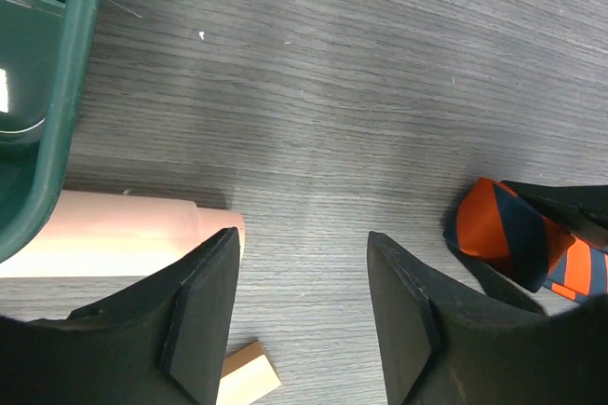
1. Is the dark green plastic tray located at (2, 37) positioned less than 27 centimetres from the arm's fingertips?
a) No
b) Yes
b
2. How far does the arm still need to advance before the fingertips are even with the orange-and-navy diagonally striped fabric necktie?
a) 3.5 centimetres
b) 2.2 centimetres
a
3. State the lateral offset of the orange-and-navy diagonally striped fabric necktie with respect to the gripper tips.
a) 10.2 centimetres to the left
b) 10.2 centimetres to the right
b
